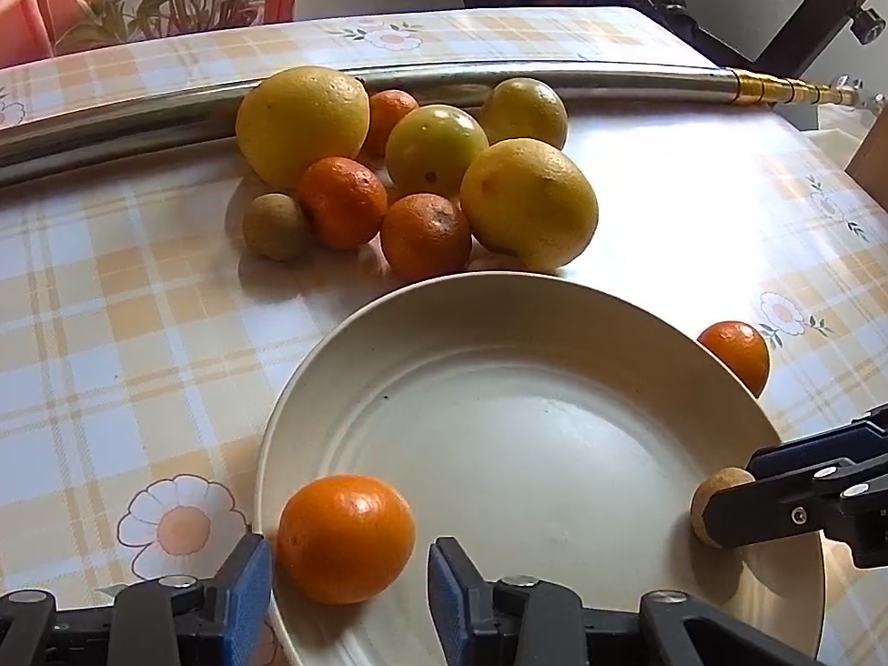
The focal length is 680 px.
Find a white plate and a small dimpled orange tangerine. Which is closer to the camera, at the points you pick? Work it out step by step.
White plate: at (548, 425), depth ~ 24.0 cm
Small dimpled orange tangerine: at (346, 531), depth ~ 16.8 cm
Comparison: 16.8 < 24.0
Closer: small dimpled orange tangerine
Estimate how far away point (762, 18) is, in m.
0.948
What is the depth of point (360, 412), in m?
0.229
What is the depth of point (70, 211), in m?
0.283
